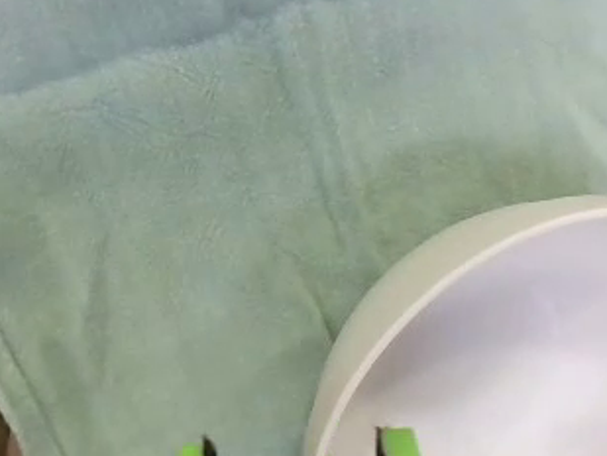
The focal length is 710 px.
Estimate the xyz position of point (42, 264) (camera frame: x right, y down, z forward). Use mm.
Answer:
(-57, 8, 150)

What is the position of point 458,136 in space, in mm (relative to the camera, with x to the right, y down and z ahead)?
(38, -22, 169)

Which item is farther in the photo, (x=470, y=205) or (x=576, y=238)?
(x=470, y=205)

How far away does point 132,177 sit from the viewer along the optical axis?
15.3 cm

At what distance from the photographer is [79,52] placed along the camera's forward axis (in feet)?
0.443

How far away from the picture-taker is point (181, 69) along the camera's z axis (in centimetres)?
14.6

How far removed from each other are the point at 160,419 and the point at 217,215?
0.055 metres

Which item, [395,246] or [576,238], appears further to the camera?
[395,246]

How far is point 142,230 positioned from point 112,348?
30mm

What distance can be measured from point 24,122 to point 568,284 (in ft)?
0.415

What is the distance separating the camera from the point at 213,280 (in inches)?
6.56

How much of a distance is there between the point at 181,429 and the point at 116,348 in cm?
2.9

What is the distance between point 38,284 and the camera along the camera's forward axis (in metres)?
0.151

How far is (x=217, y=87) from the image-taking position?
15.0 cm

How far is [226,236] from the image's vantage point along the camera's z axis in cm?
16.4

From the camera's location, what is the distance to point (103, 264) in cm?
15.7

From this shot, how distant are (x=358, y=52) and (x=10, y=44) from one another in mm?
75

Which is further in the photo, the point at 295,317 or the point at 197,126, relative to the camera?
the point at 295,317

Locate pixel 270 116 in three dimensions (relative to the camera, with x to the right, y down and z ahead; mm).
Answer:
(-7, -25, 157)

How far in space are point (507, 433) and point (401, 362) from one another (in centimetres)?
3.6

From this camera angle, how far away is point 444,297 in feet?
0.539
